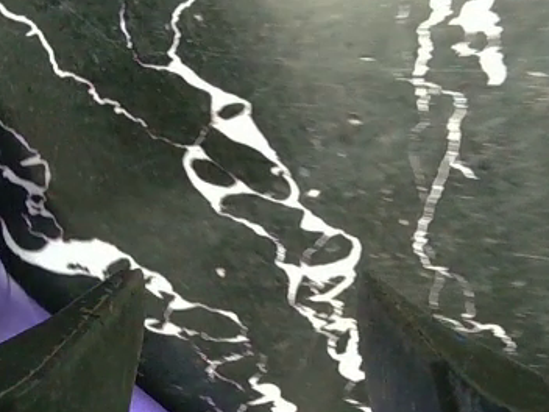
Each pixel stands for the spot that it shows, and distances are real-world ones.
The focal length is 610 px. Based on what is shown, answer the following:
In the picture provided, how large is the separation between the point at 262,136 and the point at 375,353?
67 millimetres

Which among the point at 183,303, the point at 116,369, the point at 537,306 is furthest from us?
the point at 537,306

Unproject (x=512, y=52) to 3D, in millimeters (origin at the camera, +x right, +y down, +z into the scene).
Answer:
(63, -41, 164)

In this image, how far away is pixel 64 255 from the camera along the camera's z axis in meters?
0.176

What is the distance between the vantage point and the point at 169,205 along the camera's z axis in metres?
0.172

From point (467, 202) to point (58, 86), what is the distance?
126mm

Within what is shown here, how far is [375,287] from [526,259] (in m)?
0.109

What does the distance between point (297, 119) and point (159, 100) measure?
1.44 inches

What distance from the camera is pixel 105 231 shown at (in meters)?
0.174

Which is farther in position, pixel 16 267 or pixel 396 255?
pixel 396 255

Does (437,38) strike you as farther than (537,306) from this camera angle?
No

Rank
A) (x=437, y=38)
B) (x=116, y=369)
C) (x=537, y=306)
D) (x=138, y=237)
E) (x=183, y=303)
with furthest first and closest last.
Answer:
(x=537, y=306), (x=183, y=303), (x=138, y=237), (x=437, y=38), (x=116, y=369)

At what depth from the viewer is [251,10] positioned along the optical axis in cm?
14.3

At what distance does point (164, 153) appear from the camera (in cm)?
16.2

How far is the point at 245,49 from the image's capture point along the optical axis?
0.149m

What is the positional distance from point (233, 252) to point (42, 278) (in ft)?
0.188

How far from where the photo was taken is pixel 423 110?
170 mm

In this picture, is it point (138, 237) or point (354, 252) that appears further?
point (354, 252)

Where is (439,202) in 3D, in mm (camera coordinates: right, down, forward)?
(51, -1, 193)

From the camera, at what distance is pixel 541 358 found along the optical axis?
10.28 inches

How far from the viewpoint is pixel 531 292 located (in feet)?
0.758

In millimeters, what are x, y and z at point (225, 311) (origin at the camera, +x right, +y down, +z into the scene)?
(-17, 35, 204)
